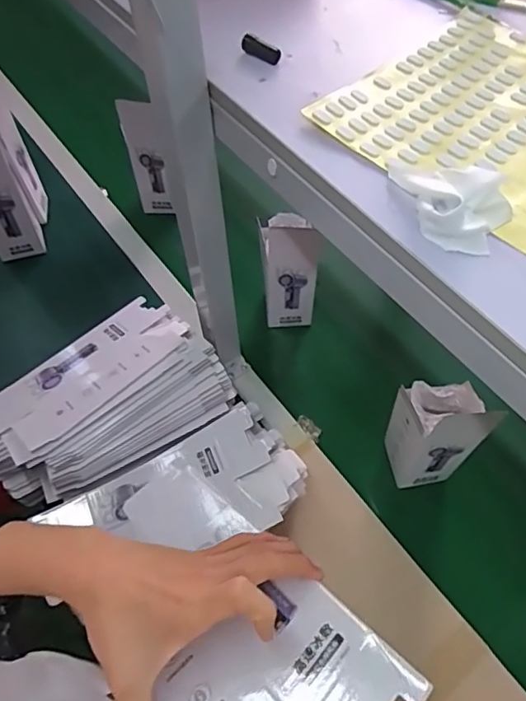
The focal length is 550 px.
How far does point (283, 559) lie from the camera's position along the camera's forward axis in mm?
405

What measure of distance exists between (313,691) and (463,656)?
369 mm

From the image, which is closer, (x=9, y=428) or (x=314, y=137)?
(x=314, y=137)

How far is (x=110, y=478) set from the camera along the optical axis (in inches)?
27.03

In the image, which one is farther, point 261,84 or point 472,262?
point 261,84

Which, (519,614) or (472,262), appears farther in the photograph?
(519,614)

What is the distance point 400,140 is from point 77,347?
0.551 metres

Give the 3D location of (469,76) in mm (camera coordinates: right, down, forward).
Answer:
(191, -254, 475)

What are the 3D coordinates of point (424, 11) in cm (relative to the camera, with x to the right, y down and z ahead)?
(16.8, -35.4, 53.4)

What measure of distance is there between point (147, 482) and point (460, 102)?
0.532 metres

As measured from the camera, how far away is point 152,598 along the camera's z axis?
0.383 m

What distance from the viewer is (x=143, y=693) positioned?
366mm

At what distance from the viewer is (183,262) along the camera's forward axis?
106.6 centimetres

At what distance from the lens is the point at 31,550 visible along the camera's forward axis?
0.413 meters

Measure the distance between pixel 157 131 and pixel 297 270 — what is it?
334 millimetres

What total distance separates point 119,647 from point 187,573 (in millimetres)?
58

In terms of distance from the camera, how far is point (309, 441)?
0.790 meters

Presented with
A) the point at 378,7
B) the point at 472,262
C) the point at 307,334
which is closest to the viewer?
the point at 472,262

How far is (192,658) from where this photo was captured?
1.325 ft

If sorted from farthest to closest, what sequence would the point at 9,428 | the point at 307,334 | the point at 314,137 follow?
the point at 307,334 → the point at 9,428 → the point at 314,137

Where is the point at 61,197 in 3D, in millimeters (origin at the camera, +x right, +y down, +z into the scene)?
(-388, -303, 1086)

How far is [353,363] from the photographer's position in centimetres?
96.3

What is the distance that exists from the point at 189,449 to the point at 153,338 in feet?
0.555
